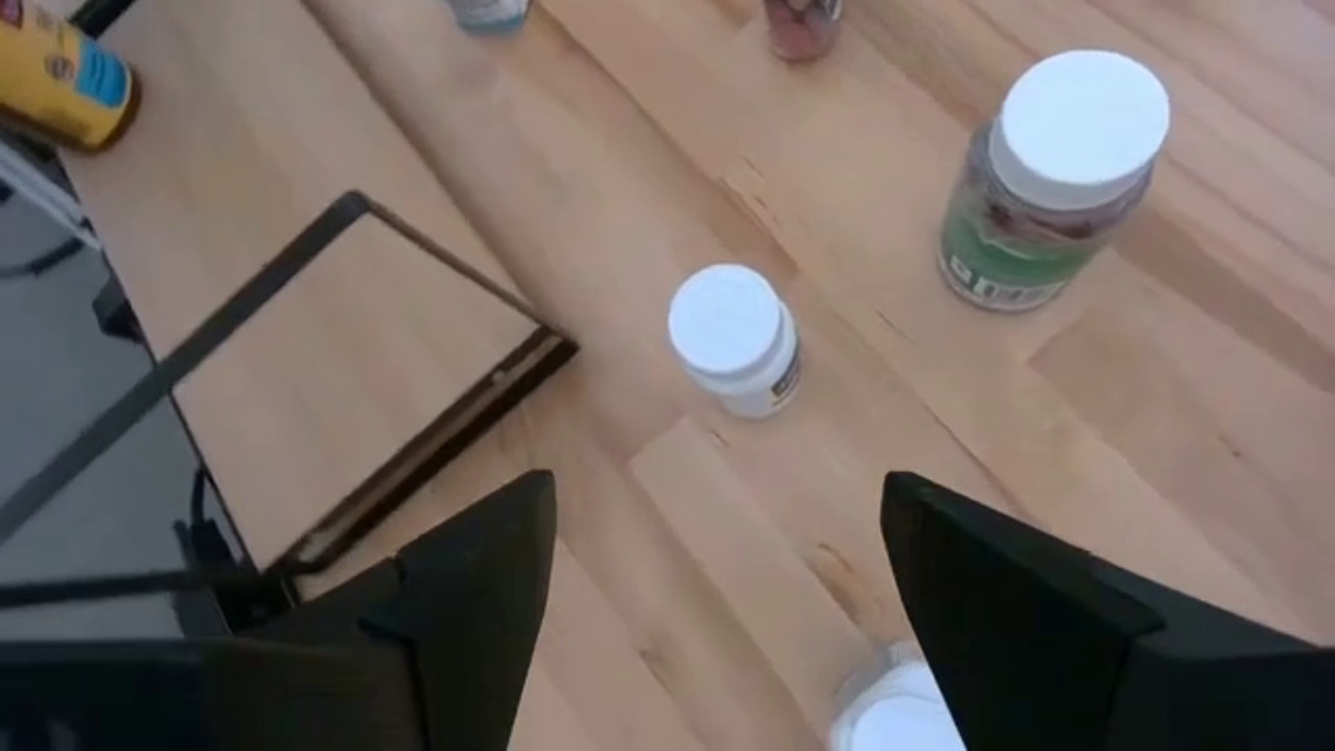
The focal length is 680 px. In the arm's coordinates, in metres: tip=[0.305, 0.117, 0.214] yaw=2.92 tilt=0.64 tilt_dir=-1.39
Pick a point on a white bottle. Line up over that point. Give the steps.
White bottle: at (731, 320)
Where the gripper would land: (821, 525)
Gap right in the image ≈ -0.024 m
Gap up in the image ≈ 0.075 m
Image right, in the arm's axes = (cos(yaw), sin(yaw)) = (cos(2.92), sin(2.92)) = (-0.976, 0.220)
Image up, in the arm's axes = (-sin(yaw), cos(yaw)) = (-0.220, -0.976)
Move = gap right × image right + gap up × image up = -0.024 × (-0.976, 0.220) + 0.075 × (-0.220, -0.976) = (0.007, -0.078) m
Target = tip + move = (0.305, 0.117) + (0.007, -0.078) = (0.312, 0.039) m
Length of the move = √(0.007² + (-0.078)²) = 0.078 m
Lined up before moving (within 0.02 m)? 0.078 ≥ 0.02, so no
